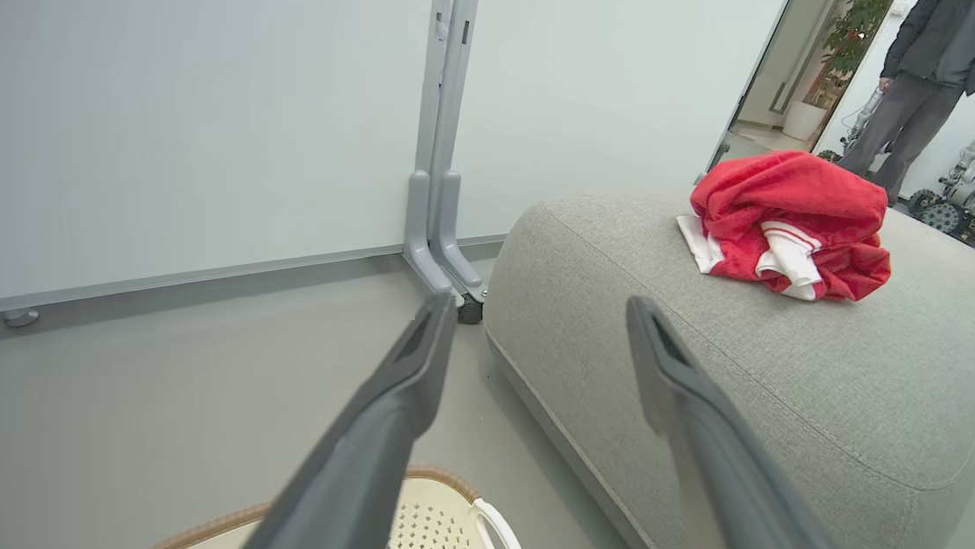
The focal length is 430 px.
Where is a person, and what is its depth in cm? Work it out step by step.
Pixel: (937, 62)
Edge pixels: (893, 41), (964, 95)
Apparent span = √((964 − 893)² + (95 − 41)²) = 89 px
Actual span ≈ 43.9 cm
Depth = focal length × actual span / apparent span = 430 × 43.9 / 89 = 212.1 cm
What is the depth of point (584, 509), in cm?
58.1
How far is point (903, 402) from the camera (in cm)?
35.3
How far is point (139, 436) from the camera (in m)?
0.508
